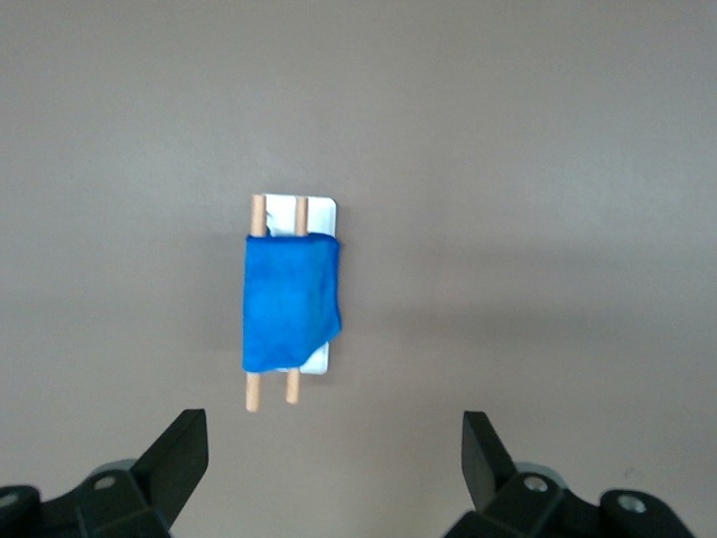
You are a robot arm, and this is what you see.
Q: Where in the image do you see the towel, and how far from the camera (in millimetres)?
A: [287, 304], 483 mm
